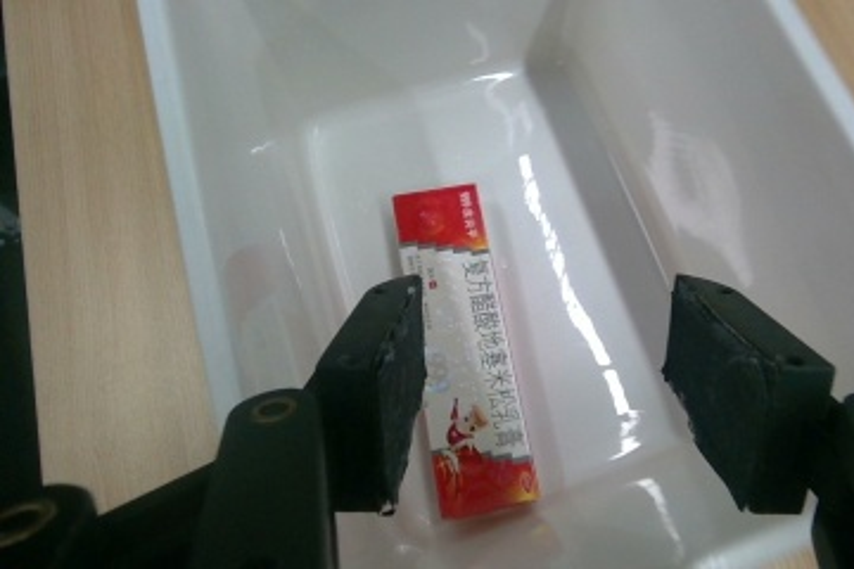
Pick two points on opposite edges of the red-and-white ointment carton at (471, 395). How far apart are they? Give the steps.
True size ≈ 14.1 cm
Endpoints: (437, 191), (491, 511)
Size in pixels = √((491 - 437)² + (511 - 191)²) = 325 px
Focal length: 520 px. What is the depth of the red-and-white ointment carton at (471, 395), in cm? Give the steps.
Distance = focal length × true size / size in pixels = 520 × 14.1 / 325 = 22.6 cm
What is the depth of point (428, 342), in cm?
22.2
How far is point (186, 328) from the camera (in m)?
0.246
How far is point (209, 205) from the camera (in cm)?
13.2
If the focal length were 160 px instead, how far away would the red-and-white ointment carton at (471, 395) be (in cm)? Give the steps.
Distance = focal length × true size / size in pixels = 160 × 14.1 / 325 = 6.9 cm
